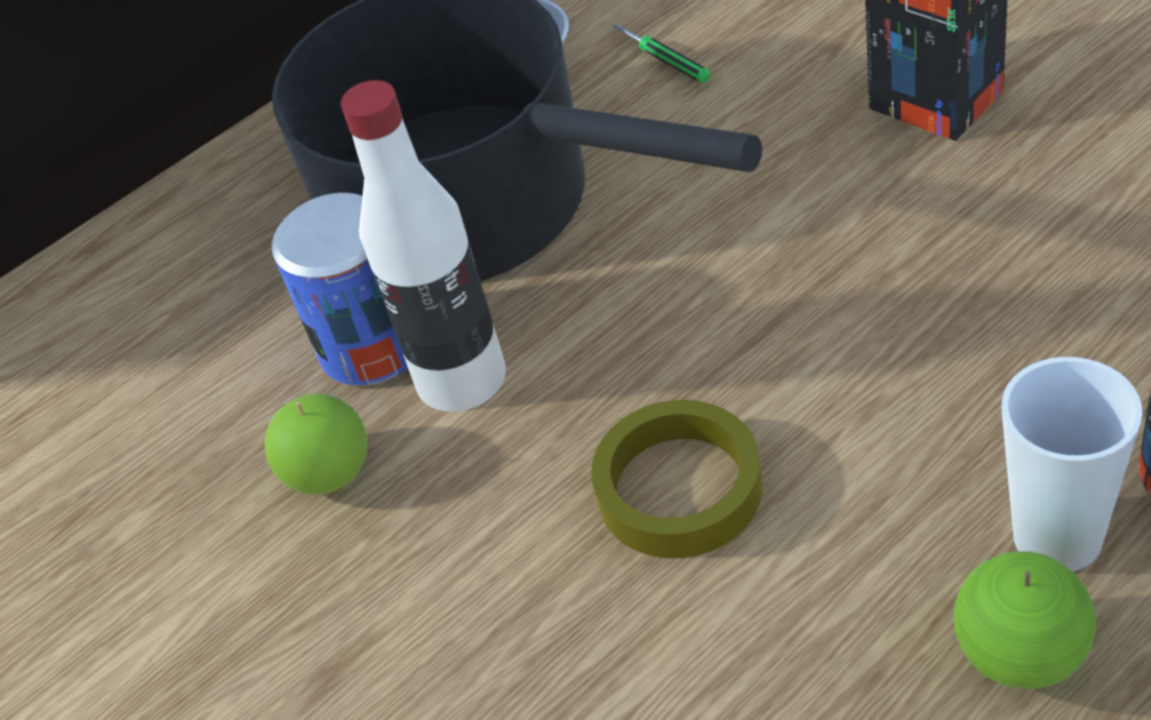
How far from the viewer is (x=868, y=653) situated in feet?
2.759

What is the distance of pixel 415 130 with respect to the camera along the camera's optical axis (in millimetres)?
1196

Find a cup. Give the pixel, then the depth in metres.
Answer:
[1066, 423], 0.836 metres

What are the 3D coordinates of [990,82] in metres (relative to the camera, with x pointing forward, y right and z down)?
(1.097, 0.289, -0.193)

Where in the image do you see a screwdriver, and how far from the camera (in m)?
(670, 57), 1.192 m

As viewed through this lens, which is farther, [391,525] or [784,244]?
[784,244]

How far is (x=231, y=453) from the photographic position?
101.3 cm

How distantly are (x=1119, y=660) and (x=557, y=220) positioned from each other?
1.554 feet

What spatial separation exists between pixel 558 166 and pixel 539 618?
329mm

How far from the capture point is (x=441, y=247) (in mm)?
908

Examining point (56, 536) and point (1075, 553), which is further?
point (56, 536)

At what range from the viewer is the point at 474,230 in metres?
1.045

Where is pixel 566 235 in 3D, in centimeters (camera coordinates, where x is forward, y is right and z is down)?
(109.6, -0.7, -8.7)

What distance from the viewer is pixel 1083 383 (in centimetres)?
81.4

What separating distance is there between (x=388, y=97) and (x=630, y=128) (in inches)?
6.82

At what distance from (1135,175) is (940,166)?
12.7cm

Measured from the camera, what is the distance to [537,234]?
1078mm

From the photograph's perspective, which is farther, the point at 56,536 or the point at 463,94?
the point at 463,94

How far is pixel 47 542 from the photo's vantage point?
38.92 inches
